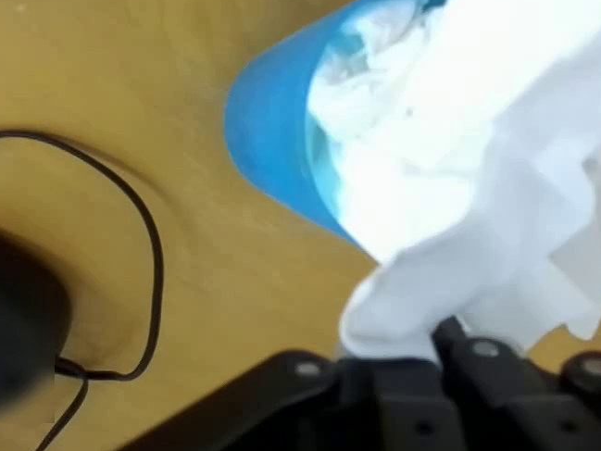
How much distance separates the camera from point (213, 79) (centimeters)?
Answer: 26.7 centimeters.
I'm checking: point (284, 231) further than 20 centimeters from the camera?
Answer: Yes.
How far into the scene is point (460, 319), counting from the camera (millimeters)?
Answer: 141 millimeters.
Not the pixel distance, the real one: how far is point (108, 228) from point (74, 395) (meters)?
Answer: 0.122 meters.
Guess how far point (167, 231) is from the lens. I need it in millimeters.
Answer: 312 millimeters.
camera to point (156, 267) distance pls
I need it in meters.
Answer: 0.300 meters.
